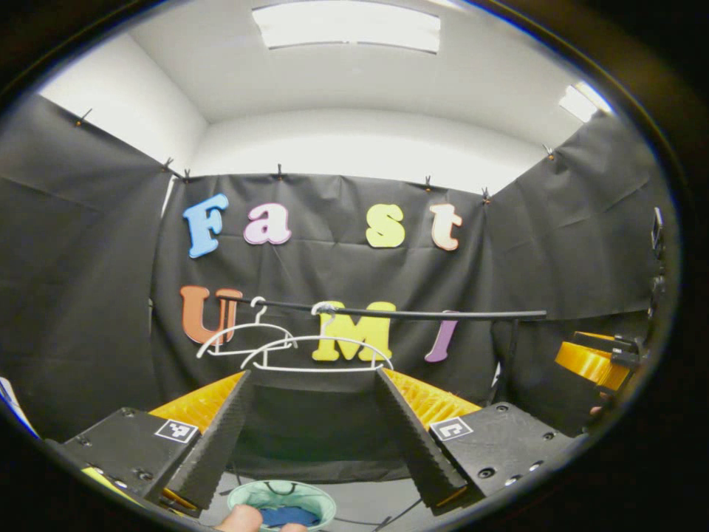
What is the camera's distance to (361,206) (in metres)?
1.045

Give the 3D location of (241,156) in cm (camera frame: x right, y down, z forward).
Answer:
(-98.8, -116.6, 177.0)

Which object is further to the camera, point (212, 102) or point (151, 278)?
point (212, 102)

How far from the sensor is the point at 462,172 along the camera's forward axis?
5.001 feet

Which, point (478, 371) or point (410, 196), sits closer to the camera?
point (478, 371)

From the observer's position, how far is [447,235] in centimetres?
101.0

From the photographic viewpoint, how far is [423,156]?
1661 millimetres

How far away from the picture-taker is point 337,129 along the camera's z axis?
6.185ft

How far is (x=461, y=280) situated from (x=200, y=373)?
48.61 inches

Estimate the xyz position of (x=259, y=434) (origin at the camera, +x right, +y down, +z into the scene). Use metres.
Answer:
(-0.374, 0.850, 0.718)

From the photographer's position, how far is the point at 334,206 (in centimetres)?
103.3

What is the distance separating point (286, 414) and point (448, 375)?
0.692 metres

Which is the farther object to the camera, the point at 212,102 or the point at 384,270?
the point at 212,102

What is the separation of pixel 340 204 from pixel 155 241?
36.10 inches

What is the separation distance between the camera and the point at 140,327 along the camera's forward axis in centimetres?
65.5

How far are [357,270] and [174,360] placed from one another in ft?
3.209

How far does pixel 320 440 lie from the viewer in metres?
0.743
